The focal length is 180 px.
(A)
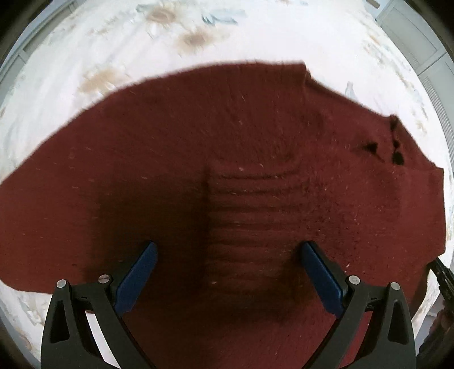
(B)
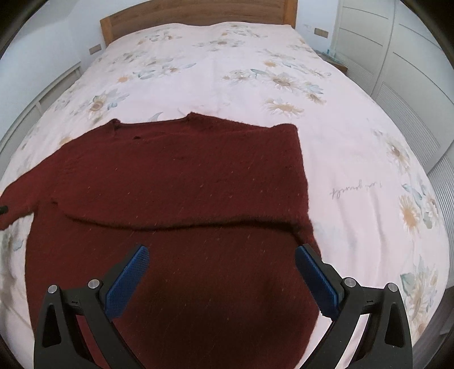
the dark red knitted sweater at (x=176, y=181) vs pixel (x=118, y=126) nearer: the dark red knitted sweater at (x=176, y=181)
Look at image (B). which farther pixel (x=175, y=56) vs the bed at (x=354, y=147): pixel (x=175, y=56)
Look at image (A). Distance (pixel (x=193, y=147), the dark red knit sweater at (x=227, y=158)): 24mm
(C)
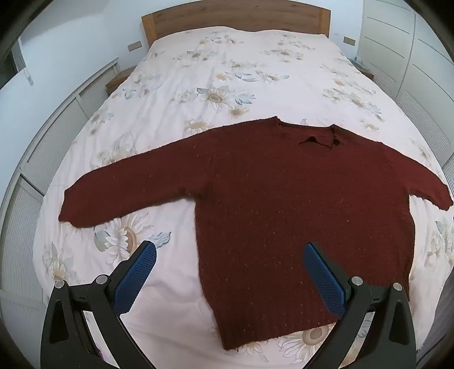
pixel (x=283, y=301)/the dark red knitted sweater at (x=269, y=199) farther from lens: the dark red knitted sweater at (x=269, y=199)
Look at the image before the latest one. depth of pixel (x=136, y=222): 186mm
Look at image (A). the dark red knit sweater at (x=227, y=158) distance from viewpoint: 113mm
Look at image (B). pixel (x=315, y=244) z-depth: 173mm
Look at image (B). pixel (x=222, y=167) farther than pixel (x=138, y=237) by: 36mm
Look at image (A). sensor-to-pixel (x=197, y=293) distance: 102mm
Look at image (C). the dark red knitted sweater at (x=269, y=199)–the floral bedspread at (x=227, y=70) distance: 679mm
